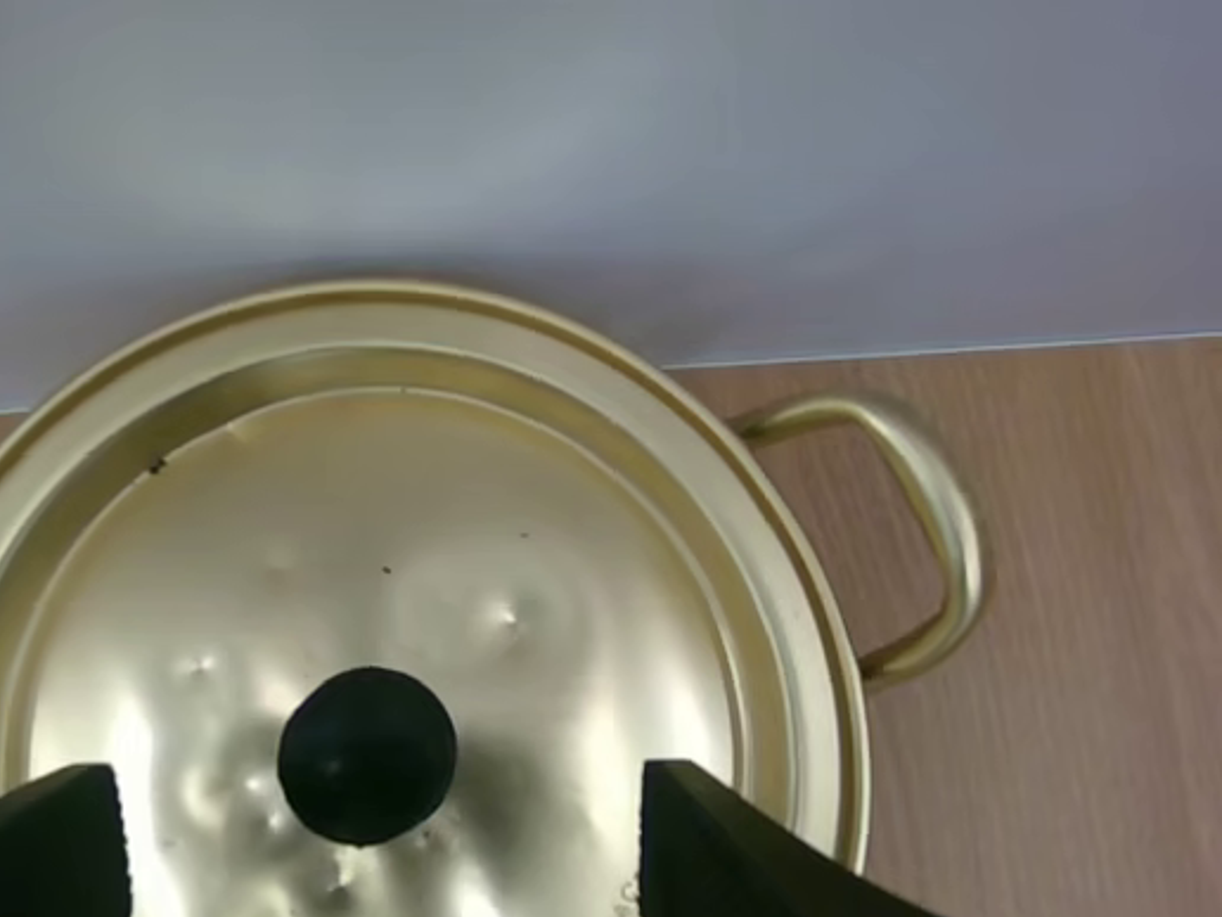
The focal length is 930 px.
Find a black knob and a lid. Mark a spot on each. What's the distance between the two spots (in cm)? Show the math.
Black knob: pixel (372, 745), depth ≈ 15.0 cm
Lid: pixel (425, 484), depth ≈ 16.9 cm
Offset in the image plane ≈ 4.5 cm
Depth offset = 16.9 − 15.0 = 1.9 cm
Distance = √(offset in the image plane² + depth offset²) = √(4.5² + 1.9²) = 4.9 cm
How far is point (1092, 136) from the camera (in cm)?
15.2
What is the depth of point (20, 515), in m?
0.17
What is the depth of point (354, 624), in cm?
16.4
